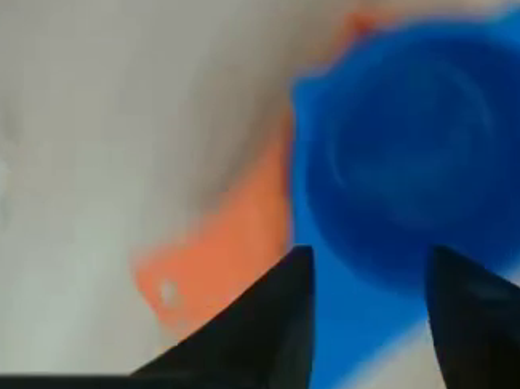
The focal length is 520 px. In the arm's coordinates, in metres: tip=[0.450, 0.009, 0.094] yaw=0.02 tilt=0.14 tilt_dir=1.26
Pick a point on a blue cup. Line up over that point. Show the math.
Blue cup: at (436, 157)
Where the gripper would land: (350, 192)
Gap right in the image ≈ 0.027 m
Gap up in the image ≈ 0.011 m
Image right, in the arm's axes = (cos(yaw), sin(yaw)) = (cos(0.02), sin(0.02)) = (1.000, 0.020)
Image up, in the arm's axes = (-sin(yaw), cos(yaw)) = (-0.020, 1.000)
Move = gap right · image right + gap up · image up = 0.027 · (1.000, 0.020) + 0.011 · (-0.020, 1.000) = (0.027, 0.012) m
Goal = tip + move = (0.450, 0.009) + (0.027, 0.012) = (0.477, 0.021) m
Length of the move = √(0.027² + 0.012²) = 0.030 m
Already lined up (within 0.02 m)? 0.030 ≥ 0.02, so no
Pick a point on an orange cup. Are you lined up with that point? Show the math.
Orange cup: at (221, 261)
Where the gripper would land: (350, 192)
Gap right in the image ≈ -0.047 m
Gap up in the image ≈ -0.037 m
Image right, in the arm's axes = (cos(yaw), sin(yaw)) = (cos(0.02), sin(0.02)) = (1.000, 0.020)
Image up, in the arm's axes = (-sin(yaw), cos(yaw)) = (-0.020, 1.000)
Move = gap right · image right + gap up · image up = -0.047 · (1.000, 0.020) + (-0.037) · (-0.020, 1.000) = (-0.046, -0.038) m
Goal = tip + move = (0.450, 0.009) + (-0.046, -0.038) = (0.404, -0.029) m
Length of the move = √((-0.046)² + (-0.038)²) = 0.060 m
Lined up (within 0.02 m)? 0.060 ≥ 0.02, so no
